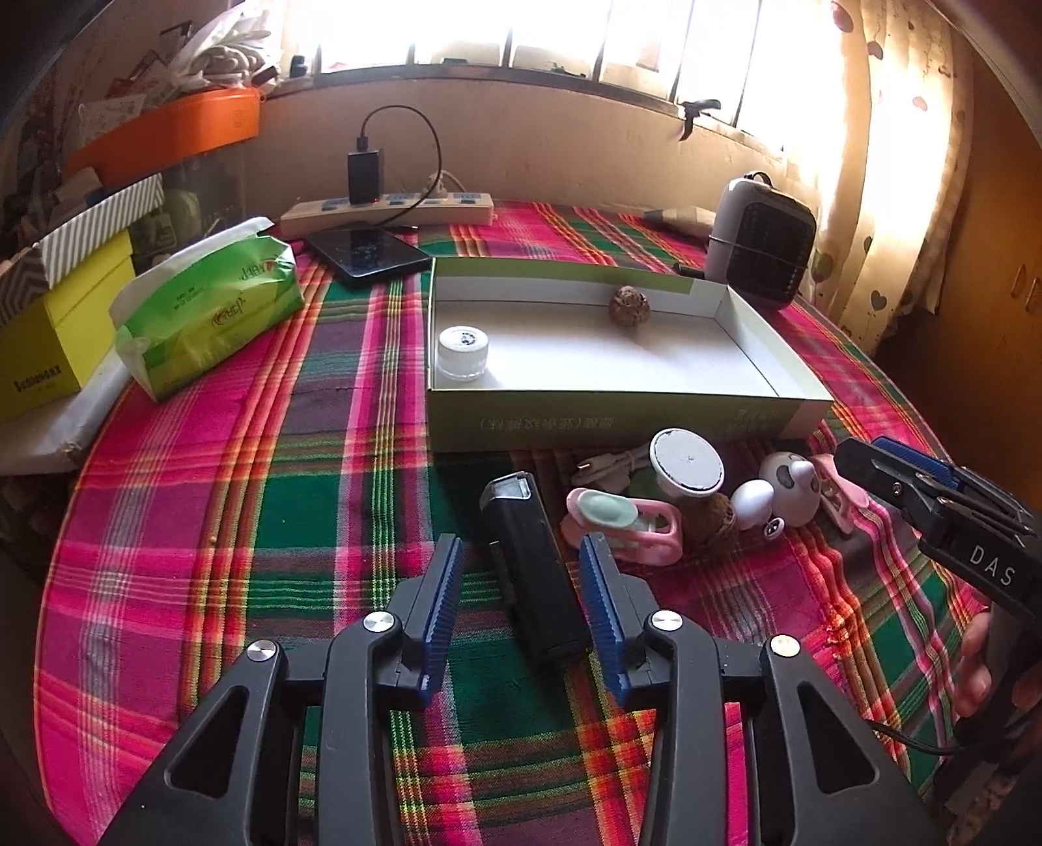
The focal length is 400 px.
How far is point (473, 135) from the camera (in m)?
0.46
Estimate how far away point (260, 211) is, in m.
0.44
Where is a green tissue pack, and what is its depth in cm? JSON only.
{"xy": [209, 306], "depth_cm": 18.8}
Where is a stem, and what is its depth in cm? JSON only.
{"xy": [688, 463], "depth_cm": 15.0}
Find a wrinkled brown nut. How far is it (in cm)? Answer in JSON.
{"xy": [629, 303], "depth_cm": 25.9}
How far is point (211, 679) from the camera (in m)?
0.09
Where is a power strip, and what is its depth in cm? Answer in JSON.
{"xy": [389, 207], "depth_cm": 37.8}
